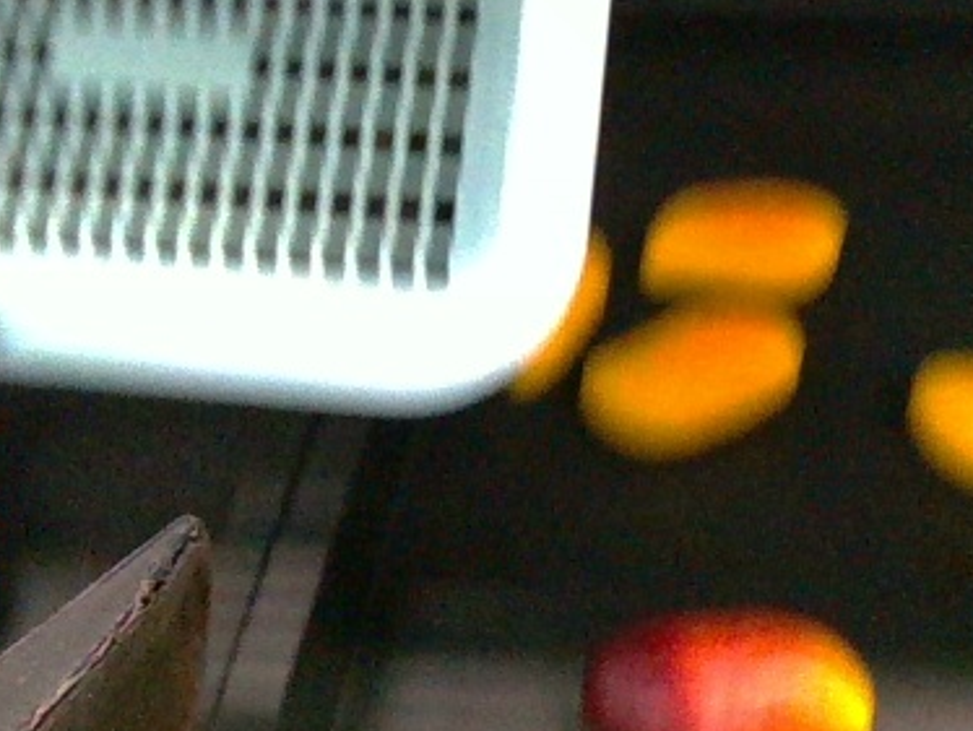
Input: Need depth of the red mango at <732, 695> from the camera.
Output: That's 0.417m.
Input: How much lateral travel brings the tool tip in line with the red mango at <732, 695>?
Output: Looks like 0.065m to the right.
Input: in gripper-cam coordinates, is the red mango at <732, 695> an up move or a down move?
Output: Down, in its own frame.
